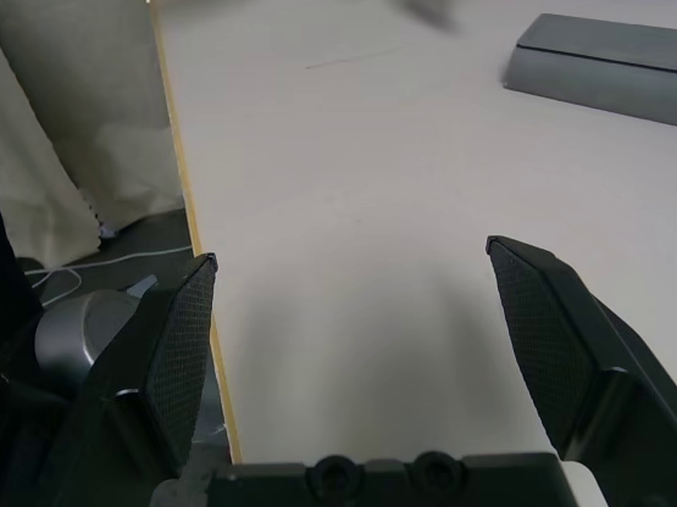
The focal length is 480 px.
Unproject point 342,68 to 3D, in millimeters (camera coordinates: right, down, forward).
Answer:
(3, -136, 348)

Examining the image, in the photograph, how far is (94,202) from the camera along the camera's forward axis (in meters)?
1.222

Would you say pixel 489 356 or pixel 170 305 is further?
pixel 489 356

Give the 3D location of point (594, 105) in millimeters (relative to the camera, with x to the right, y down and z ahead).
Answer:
(153, -88, 287)

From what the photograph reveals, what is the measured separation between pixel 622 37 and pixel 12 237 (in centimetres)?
136.4

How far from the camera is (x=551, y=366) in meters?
0.097

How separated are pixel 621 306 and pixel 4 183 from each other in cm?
131.3

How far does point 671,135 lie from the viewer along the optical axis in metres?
0.258

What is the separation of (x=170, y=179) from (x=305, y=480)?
1.294 metres

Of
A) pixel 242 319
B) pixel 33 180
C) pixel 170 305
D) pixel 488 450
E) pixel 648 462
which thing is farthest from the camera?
pixel 33 180

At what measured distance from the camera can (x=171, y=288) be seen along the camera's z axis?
4.11 inches

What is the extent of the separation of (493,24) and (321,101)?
0.160 meters

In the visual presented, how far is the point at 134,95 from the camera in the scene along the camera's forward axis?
107.1cm

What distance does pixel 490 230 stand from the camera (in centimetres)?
22.4

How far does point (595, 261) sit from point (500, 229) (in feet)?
0.134

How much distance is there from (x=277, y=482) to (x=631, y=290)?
0.593ft

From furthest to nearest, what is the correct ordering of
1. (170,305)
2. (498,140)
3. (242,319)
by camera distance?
(498,140) > (242,319) > (170,305)

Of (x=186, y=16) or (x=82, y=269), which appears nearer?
(x=186, y=16)

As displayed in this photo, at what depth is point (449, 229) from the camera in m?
0.227

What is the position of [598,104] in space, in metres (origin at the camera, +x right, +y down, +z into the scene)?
(0.154, -0.089, 0.285)

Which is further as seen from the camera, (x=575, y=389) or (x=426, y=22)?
(x=426, y=22)

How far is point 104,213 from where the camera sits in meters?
1.252

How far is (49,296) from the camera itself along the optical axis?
3.869 feet
